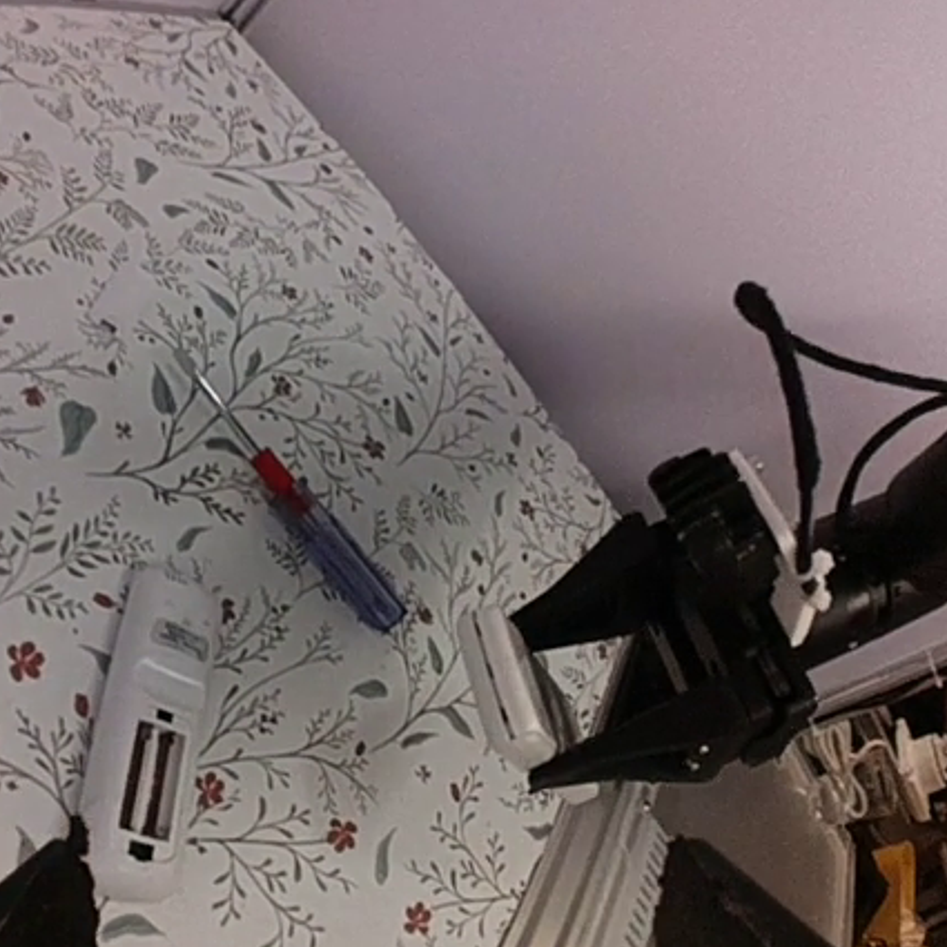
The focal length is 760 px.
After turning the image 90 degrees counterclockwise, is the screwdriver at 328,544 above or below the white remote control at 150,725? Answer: Above.
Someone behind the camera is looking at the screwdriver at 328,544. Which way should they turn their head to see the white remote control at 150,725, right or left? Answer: Left.
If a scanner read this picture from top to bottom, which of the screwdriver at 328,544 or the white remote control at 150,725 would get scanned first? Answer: The screwdriver.
